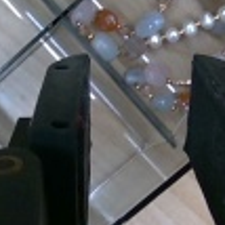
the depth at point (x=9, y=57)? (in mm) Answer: 184 mm
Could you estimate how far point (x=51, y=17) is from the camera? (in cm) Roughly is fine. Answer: 18 cm
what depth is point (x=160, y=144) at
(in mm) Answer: 192 mm
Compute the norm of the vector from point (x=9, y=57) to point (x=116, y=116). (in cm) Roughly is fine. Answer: 5 cm
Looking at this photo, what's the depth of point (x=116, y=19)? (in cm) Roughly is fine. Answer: 18 cm
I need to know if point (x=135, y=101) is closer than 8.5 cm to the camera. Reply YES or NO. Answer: NO
